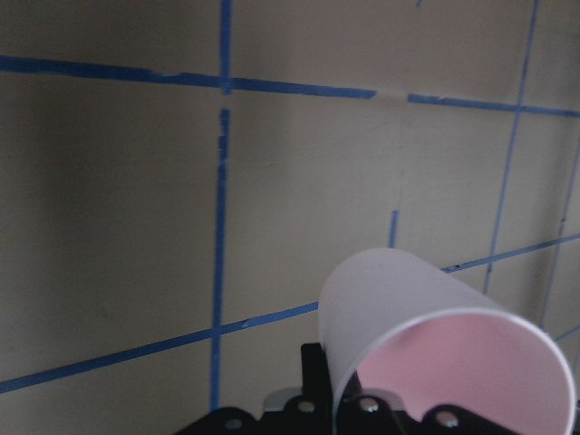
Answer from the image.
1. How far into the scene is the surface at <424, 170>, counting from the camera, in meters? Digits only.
0.551
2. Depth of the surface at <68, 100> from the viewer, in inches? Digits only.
12.1
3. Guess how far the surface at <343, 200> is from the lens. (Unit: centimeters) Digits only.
48.1
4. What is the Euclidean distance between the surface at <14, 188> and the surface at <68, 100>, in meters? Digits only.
0.074
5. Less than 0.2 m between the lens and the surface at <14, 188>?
no
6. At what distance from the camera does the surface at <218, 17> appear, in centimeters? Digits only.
35.6
